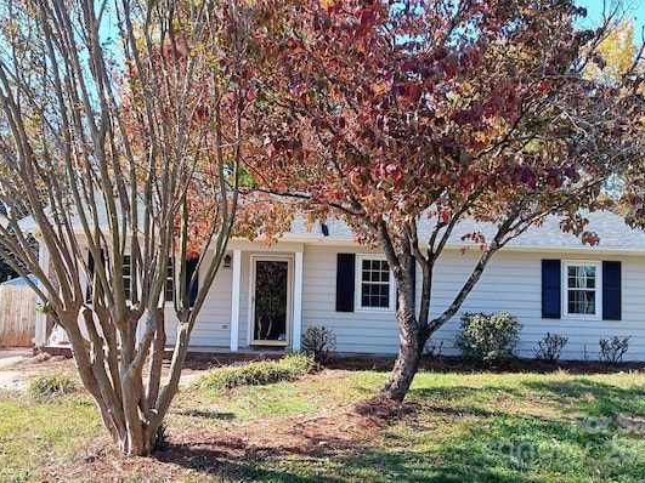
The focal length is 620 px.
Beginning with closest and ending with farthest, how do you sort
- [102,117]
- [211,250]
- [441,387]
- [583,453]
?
[102,117] → [583,453] → [441,387] → [211,250]

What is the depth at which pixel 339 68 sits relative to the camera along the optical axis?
5.95 metres

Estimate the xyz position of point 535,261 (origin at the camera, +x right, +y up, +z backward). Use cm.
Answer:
(456, -43, -1348)

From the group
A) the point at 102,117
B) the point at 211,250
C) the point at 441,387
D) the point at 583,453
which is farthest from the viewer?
the point at 211,250

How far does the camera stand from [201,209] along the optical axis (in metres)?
7.68

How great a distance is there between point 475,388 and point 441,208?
401 cm

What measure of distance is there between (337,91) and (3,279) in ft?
99.0

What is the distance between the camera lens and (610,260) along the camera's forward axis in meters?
13.4

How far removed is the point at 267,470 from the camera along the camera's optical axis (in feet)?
17.1

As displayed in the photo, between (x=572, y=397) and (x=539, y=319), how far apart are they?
4.74 m

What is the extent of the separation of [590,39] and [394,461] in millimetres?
4886

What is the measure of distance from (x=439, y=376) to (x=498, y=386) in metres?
1.23

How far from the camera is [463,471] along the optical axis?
5300 millimetres

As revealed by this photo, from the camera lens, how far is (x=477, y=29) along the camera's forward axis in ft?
22.7

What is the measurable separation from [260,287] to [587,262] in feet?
23.5

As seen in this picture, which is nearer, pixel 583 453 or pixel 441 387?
pixel 583 453

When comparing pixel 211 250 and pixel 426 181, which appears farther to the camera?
pixel 211 250

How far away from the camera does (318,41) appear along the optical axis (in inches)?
233

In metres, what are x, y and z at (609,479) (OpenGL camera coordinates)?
(2.37, -1.97, -5.20)

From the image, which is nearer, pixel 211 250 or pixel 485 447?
pixel 485 447

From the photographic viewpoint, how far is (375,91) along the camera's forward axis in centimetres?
576

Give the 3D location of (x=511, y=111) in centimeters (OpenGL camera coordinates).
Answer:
(173, 119, -572)

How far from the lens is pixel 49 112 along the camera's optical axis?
5504mm
